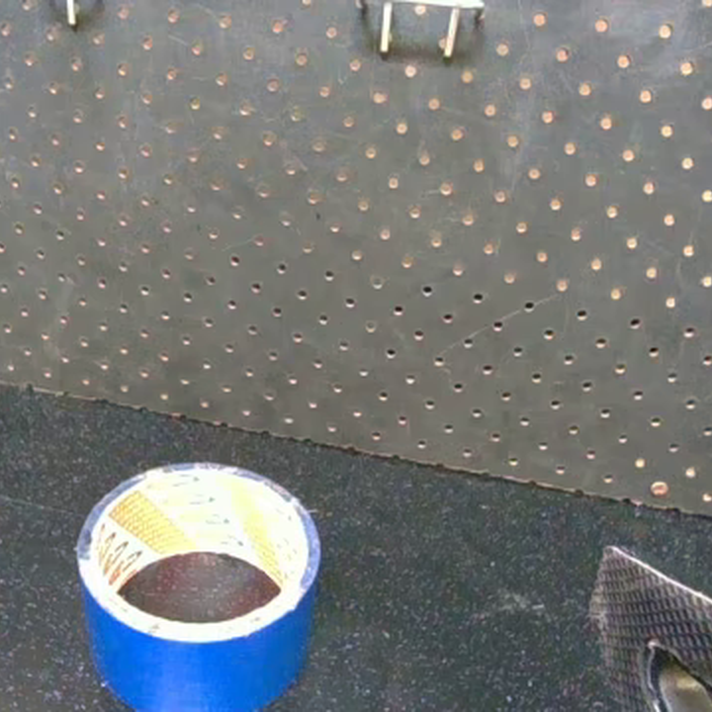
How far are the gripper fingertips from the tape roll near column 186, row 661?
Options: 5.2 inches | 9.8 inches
5.2 inches
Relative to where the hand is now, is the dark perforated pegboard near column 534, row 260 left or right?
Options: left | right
right
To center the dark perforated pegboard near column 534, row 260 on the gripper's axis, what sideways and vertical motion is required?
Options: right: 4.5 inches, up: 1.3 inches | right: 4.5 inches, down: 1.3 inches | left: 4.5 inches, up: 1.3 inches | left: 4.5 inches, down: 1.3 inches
right: 4.5 inches, down: 1.3 inches
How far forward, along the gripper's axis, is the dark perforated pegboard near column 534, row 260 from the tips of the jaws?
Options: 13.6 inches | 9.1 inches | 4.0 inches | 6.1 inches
9.1 inches
